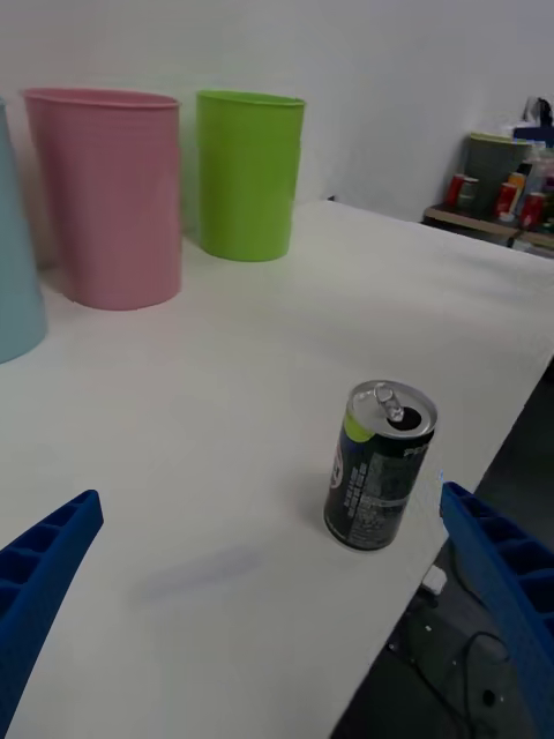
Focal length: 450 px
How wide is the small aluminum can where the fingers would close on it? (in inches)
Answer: Looks like 1.9 inches.
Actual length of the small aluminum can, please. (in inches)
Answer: Maybe 4.4 inches.
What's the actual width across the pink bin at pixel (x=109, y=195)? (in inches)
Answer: The pink bin at pixel (x=109, y=195): about 5.8 inches.
